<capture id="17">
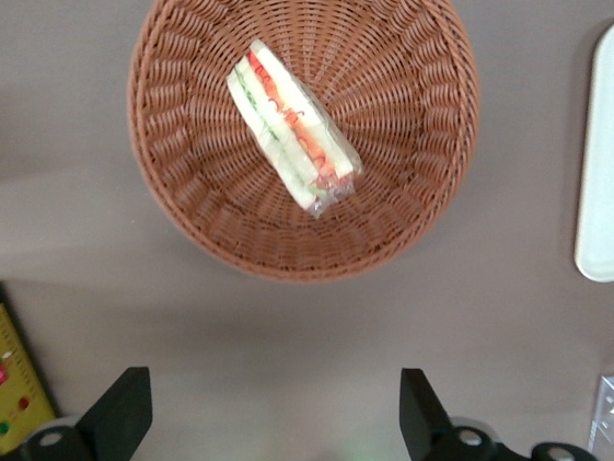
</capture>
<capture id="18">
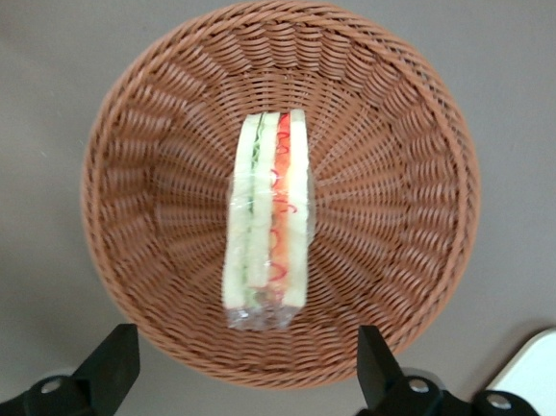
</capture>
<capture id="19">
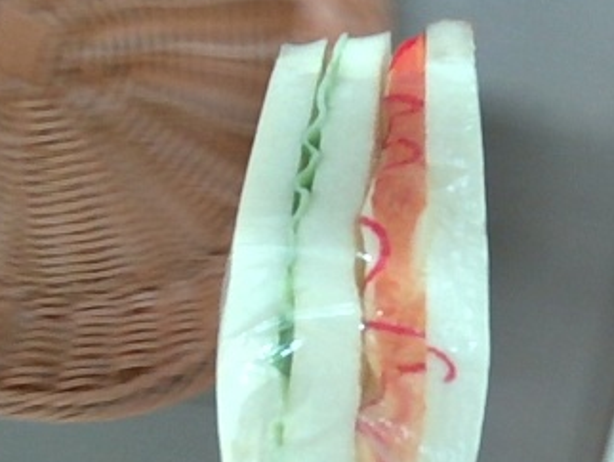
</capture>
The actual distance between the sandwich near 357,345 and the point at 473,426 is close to 1 inch.
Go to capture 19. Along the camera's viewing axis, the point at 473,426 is 5 inches out.
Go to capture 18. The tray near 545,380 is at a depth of 14 inches.
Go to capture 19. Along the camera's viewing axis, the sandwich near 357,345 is 5 inches out.
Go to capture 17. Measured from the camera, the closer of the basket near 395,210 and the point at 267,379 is the basket near 395,210.
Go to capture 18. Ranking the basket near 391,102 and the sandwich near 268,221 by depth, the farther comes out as the basket.
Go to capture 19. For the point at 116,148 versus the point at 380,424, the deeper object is the point at 116,148.
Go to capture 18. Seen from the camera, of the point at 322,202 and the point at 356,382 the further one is the point at 356,382.
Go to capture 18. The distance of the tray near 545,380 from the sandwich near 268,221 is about 13 inches.
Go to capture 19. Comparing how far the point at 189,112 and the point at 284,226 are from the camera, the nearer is the point at 284,226.
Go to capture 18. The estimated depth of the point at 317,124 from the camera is 12 inches.
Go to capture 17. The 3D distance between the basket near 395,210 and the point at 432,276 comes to 4 inches.
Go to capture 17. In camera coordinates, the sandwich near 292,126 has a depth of 12 inches.
